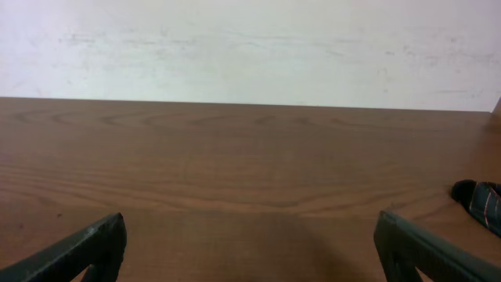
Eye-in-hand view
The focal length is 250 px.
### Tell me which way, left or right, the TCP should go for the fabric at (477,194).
right

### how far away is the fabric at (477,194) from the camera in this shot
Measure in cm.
approx. 31.9 cm

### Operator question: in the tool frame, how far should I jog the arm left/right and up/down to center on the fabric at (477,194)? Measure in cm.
right 29.0 cm, then down 12.5 cm

